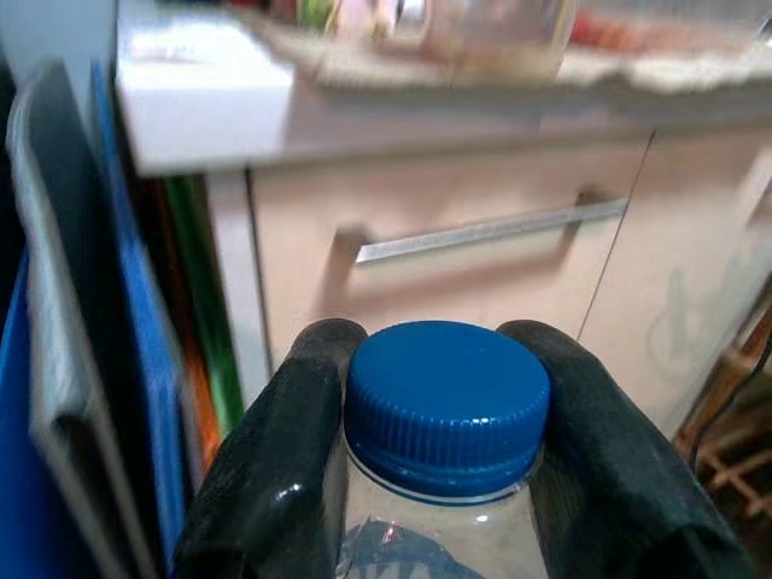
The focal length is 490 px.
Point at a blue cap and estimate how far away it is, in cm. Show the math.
Pixel: (449, 397)
Endpoints: (347, 399), (545, 419)
Size in the image = √((545 - 347)² + (419 - 399)²) = 199 px
Actual size ≈ 2.8 cm
Depth = focal length × actual size / size in the image = 490 × 2.8 / 199 = 6.9 cm
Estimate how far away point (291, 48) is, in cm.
20.9
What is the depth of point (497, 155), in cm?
28.9
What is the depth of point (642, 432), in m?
0.06
